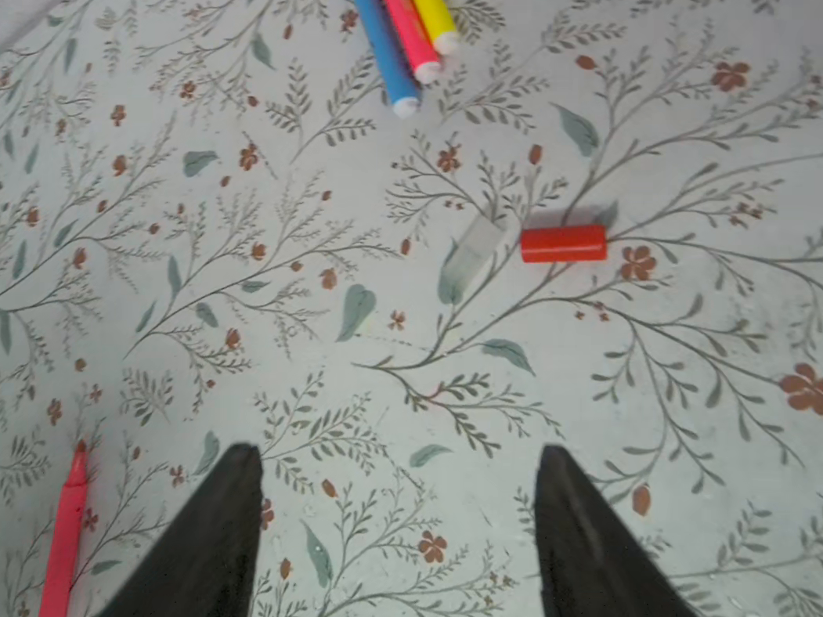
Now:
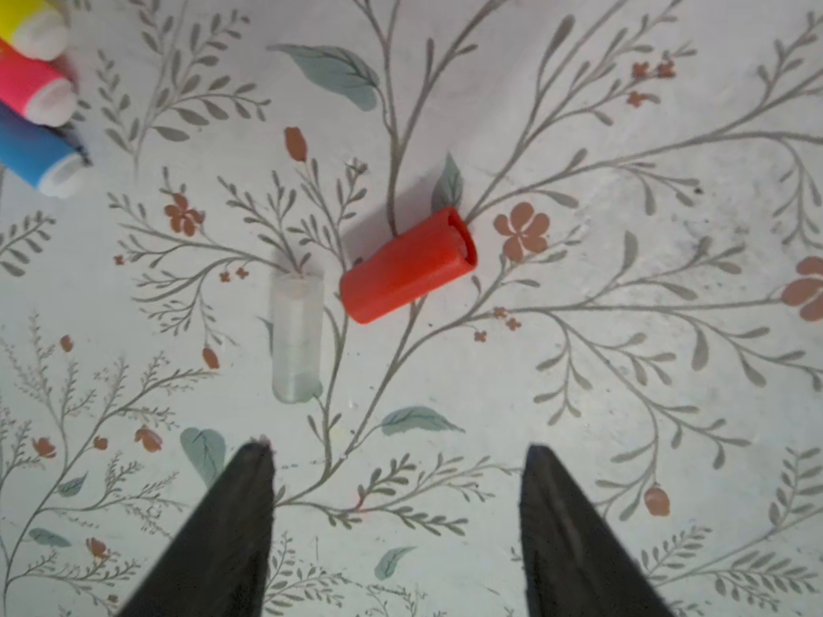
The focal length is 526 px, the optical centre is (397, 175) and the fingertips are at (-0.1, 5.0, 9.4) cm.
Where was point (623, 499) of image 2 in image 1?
[619, 485]
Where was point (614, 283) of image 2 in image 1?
[678, 321]
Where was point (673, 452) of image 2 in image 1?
[668, 463]
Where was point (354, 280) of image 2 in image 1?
[530, 232]
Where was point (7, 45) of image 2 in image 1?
[429, 37]
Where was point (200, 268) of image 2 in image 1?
[437, 192]
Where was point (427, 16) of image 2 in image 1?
[641, 128]
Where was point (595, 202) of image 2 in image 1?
[687, 266]
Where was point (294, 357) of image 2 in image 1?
[458, 271]
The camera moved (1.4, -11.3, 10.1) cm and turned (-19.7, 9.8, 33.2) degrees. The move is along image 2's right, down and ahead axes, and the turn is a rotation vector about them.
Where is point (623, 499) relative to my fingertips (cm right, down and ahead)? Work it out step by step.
In image 1: (619, 485)
Lens distortion: small
Corrected for the turn = (619, 485) rotated by (19.7, -9.8, -33.2) degrees = (574, 155)
Shift in y = 155 - 499 = -344 px
Pixels from centre = 155 - 175 = -20 px
Depth = (focal length * move down - pixels from centre * move ahead) / shift = (526 * (-11.3) - (-20) * 10.1) / (-344) = (-5943.8 - (-202)) / (-344) = -5741.8 / (-344) = 16.7 cm
Right of the camera ~ 7.2 cm
Down from the camera ~ 9.7 cm
From the fingertips = (right, down, depth) - fingertips = (7.2, 9.7, 16.7) - (-0.1, 5.0, 9.4) = (7.3, 4.7, 7.3) cm
Between the fingers? no
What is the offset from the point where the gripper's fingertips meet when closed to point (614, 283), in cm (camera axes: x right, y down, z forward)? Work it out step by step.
In image 1: (678, 321)
Lens distortion: small
Corrected for the turn = (678, 321) rotated by (19.7, -9.8, -33.2) degrees = (559, 1)
Shift in y = 1 - 283 = -282 px
Pixels from centre = 1 - 175 = -174 px
Depth = (focal length * move down - pixels from centre * move ahead) / shift = (526 * (-11.3) - (-174) * 10.1) / (-282) = (-5943.8 - (-1757.4)) / (-282) = -4186.4 / (-282) = 14.8 cm
Right of the camera = (x - centre x) * depth / focal length = (614 - 397) * 14.8 / 526 = 6.1 cm
Down from the camera = (y - centre y) * depth / focal length = (283 - 175) * 14.8 / 526 = 3.0 cm
From the fingertips = (right, down, depth) - fingertips = (6.1, 3.0, 14.8) - (-0.1, 5.0, 9.4) = (6.2, -2.0, 5.4) cm
Between the fingers? no
